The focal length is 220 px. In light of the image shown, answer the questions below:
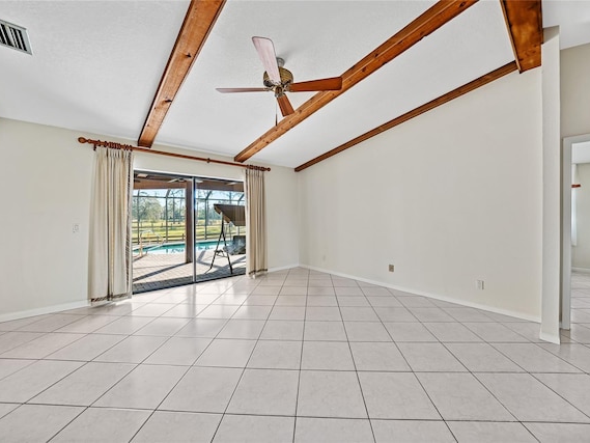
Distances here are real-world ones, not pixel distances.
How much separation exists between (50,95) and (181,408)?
3.41m

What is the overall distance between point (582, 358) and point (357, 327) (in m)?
1.85

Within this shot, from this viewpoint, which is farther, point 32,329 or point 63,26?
point 32,329

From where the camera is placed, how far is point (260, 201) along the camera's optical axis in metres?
4.96

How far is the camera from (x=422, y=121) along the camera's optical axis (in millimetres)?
3282

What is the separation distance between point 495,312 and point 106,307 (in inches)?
208

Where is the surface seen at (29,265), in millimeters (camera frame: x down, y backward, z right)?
(569, -3021, -3441)

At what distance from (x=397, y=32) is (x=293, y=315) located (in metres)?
3.17

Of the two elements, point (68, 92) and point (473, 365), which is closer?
point (473, 365)

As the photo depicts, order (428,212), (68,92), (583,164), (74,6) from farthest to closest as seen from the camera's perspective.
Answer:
(583,164) > (428,212) > (68,92) > (74,6)

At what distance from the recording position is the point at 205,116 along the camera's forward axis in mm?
3089

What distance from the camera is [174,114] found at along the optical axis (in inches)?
119

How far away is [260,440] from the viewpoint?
1.23m

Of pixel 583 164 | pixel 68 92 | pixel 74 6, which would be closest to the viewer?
pixel 74 6

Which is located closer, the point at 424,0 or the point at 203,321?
the point at 424,0

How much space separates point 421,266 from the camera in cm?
335

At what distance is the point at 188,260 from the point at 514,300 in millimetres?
6073

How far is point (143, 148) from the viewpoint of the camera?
3.72m

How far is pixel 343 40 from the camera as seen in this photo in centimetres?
198

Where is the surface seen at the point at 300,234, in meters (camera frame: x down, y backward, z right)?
(0.35, -5.69, 0.17)

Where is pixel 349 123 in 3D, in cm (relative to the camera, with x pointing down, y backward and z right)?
(-161, -358, 93)

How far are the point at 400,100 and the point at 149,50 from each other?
2.93 m

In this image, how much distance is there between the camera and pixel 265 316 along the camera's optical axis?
281 centimetres
